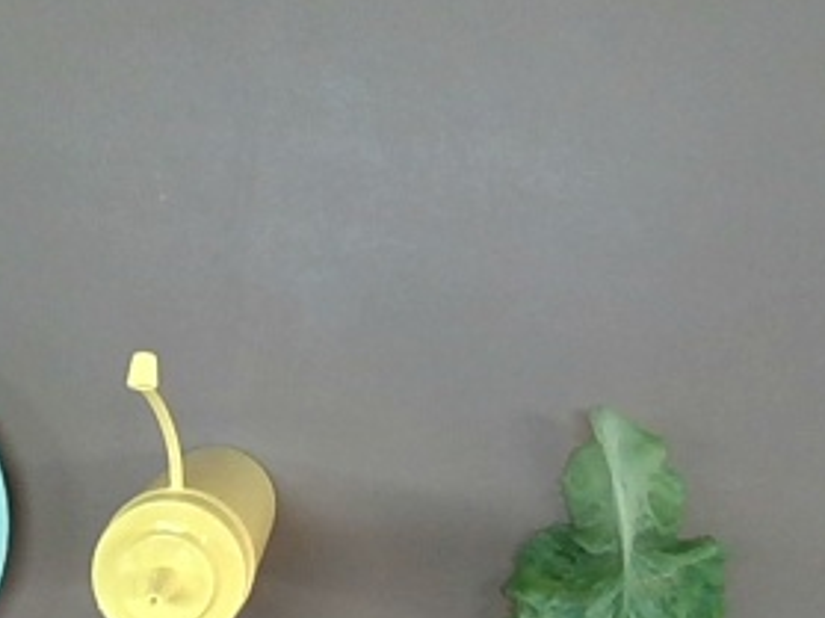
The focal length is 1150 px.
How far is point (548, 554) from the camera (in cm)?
60.5
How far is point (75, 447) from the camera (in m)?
0.614
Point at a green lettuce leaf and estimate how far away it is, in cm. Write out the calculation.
Pixel: (619, 601)
Endpoints: (520, 549), (722, 593)
Size in the image = sqrt((722 - 520)^2 + (593 - 549)^2) = 207 px
Physical size: about 10.9 cm
Depth = focal length * physical size / size in the image = 1150 * 10.9 / 207 = 60.6 cm
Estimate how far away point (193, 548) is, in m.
0.445
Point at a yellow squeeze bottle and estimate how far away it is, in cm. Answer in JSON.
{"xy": [178, 557], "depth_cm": 44.5}
